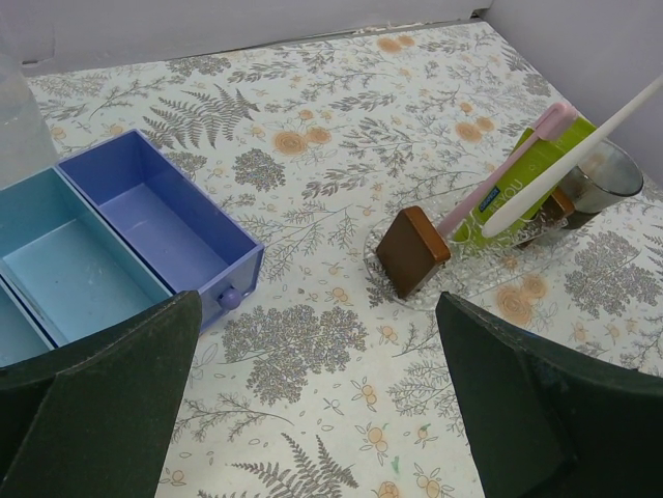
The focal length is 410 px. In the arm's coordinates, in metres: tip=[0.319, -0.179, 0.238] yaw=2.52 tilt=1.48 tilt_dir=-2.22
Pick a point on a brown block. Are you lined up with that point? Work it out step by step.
Brown block: pixel (410, 251)
Spot straight below the gripper: (261, 423)
Error right in the picture ≈ 0.116 m
Error up in the picture ≈ 0.140 m
Picture right, in the arm's axes = (cos(yaw), sin(yaw)) = (cos(2.52), sin(2.52)) = (-0.813, 0.582)
Picture up, in the arm's axes = (-sin(yaw), cos(yaw)) = (-0.582, -0.813)
Move = error right × picture right + error up × picture up = 0.116 × (-0.813, 0.582) + 0.140 × (-0.582, -0.813) = (-0.176, -0.046) m
New position = tip + move = (0.319, -0.179) + (-0.176, -0.046) = (0.143, -0.225) m
Distance to move = √((-0.176)² + (-0.046)²) = 0.182 m
Lined up (within 0.02 m)? 0.182 ≥ 0.02, so no
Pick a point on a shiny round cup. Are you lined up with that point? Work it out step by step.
Shiny round cup: pixel (606, 176)
Spot straight below the gripper: (261, 423)
Error right in the picture ≈ 0.345 m
Error up in the picture ≈ 0.250 m
Picture right, in the arm's axes = (cos(yaw), sin(yaw)) = (cos(2.52), sin(2.52)) = (-0.813, 0.582)
Picture up, in the arm's axes = (-sin(yaw), cos(yaw)) = (-0.582, -0.813)
Move = error right × picture right + error up × picture up = 0.345 × (-0.813, 0.582) + 0.250 × (-0.582, -0.813) = (-0.426, -0.002) m
New position = tip + move = (0.319, -0.179) + (-0.426, -0.002) = (-0.107, -0.181) m
Distance to move = √((-0.426)² + (-0.002)²) = 0.426 m
Lined up (within 0.02 m)? 0.426 ≥ 0.02, so no
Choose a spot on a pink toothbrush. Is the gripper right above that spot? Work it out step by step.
Pink toothbrush: pixel (560, 114)
Spot straight below the gripper: (261, 423)
Error right in the picture ≈ 0.183 m
Error up in the picture ≈ 0.181 m
Picture right, in the arm's axes = (cos(yaw), sin(yaw)) = (cos(2.52), sin(2.52)) = (-0.813, 0.582)
Picture up, in the arm's axes = (-sin(yaw), cos(yaw)) = (-0.582, -0.813)
Move = error right × picture right + error up × picture up = 0.183 × (-0.813, 0.582) + 0.181 × (-0.582, -0.813) = (-0.254, -0.041) m
New position = tip + move = (0.319, -0.179) + (-0.254, -0.041) = (0.065, -0.220) m
Distance to move = √((-0.254)² + (-0.041)²) = 0.257 m
Lined up (within 0.02 m)? 0.257 ≥ 0.02, so no
